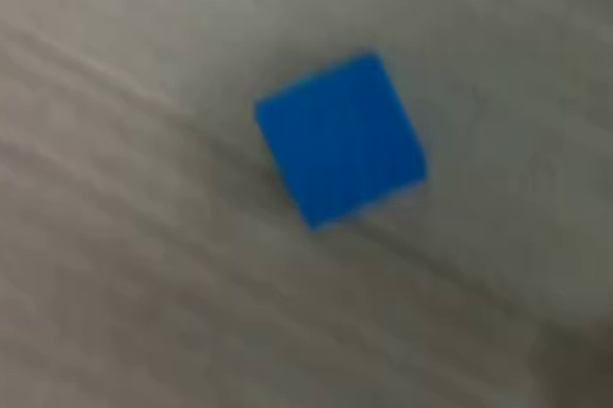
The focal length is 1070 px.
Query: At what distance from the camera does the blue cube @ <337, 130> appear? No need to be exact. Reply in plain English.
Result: The distance from the camera to the blue cube @ <337, 130> is 20 centimetres.
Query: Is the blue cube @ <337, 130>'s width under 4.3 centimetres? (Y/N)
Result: Y.
